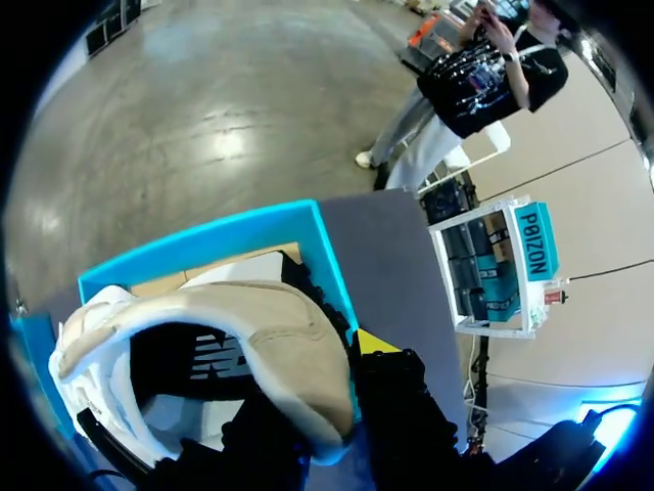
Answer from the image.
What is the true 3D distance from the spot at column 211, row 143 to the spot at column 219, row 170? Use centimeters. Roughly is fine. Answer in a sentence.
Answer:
The real-world distance between the spot at column 211, row 143 and the spot at column 219, row 170 is approximately 23 cm.
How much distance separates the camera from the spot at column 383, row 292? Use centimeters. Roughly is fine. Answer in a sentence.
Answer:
Along the camera's viewing axis, the spot at column 383, row 292 is 43 cm out.
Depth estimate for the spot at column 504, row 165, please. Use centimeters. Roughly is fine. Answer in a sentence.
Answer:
The estimated depth of the spot at column 504, row 165 from the camera is 135 cm.
